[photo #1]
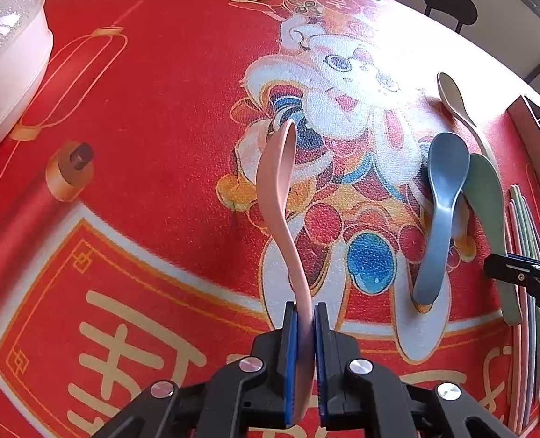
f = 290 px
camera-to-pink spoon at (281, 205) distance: 12.5 cm
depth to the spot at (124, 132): 17.4 cm
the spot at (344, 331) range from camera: 14.6 cm
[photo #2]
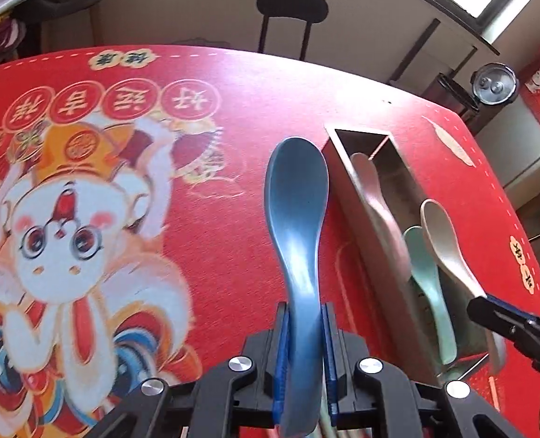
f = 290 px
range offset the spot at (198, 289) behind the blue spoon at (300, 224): 6.9 cm
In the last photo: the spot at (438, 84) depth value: 103.0 cm
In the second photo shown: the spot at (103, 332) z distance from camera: 16.8 cm
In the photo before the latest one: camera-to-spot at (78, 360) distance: 11.5 cm
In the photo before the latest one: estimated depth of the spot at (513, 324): 15.5 cm
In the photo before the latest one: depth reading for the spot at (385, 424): 5.0 cm
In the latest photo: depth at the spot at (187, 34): 91.5 cm
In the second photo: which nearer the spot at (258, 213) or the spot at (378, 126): The spot at (258, 213)
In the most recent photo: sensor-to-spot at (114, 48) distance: 32.9 cm
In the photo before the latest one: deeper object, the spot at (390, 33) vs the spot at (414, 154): The spot at (390, 33)
